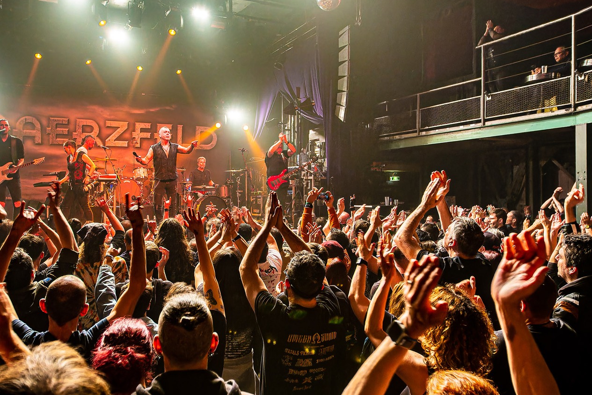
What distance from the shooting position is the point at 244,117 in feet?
56.4

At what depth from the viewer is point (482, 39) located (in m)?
9.73

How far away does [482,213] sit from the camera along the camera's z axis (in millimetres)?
7744

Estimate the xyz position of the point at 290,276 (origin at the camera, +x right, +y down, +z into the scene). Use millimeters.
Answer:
(-20, 335, 1949)

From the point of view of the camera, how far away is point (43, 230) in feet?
13.1

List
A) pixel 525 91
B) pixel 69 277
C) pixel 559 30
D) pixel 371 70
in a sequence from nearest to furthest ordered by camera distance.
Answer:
1. pixel 69 277
2. pixel 525 91
3. pixel 559 30
4. pixel 371 70

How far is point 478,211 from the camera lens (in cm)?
674

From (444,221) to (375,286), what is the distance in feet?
4.80

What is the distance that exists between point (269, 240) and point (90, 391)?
9.48 feet

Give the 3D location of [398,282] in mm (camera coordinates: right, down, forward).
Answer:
(550, 448, 2379)

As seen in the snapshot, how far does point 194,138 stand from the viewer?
16382 millimetres

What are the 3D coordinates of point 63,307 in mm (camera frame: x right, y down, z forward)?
(-905, 423, 1822)

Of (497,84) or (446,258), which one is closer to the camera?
(446,258)

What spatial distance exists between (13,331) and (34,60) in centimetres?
1504

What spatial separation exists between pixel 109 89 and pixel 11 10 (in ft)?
13.9

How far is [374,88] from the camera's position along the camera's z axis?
11.9 metres

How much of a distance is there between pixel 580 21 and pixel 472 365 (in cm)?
1091

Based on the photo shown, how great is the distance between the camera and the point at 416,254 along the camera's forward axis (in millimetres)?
2590

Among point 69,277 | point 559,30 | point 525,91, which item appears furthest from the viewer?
point 559,30

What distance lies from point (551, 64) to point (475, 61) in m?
1.75

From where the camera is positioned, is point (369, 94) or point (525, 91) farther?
point (369, 94)

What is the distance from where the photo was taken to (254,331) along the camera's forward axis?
300 centimetres

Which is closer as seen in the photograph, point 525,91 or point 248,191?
point 525,91
